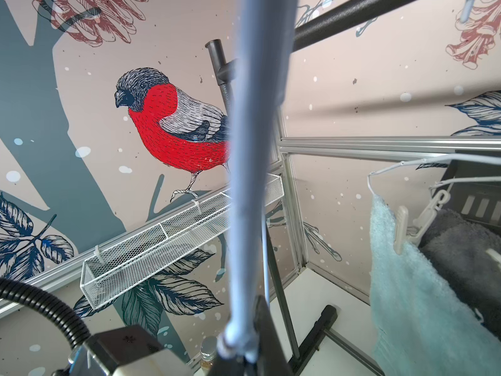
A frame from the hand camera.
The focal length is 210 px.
The range from the camera to the spice jar is 2.7 inches.
The axial distance from the jaws to the light blue towel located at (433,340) is 2.0 inches.
Pointing the TCP at the light blue towel means moving it in the image down.
